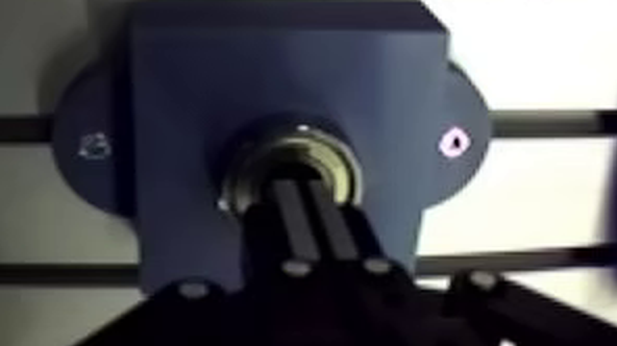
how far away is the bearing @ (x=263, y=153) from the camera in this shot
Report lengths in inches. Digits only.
7.3
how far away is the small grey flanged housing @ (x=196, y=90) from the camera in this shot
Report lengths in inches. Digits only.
7.2
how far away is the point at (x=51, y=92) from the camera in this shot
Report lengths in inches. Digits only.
8.0
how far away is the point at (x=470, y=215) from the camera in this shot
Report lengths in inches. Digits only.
9.6
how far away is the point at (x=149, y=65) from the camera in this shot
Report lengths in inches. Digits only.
7.0
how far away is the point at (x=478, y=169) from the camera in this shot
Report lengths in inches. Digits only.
8.8
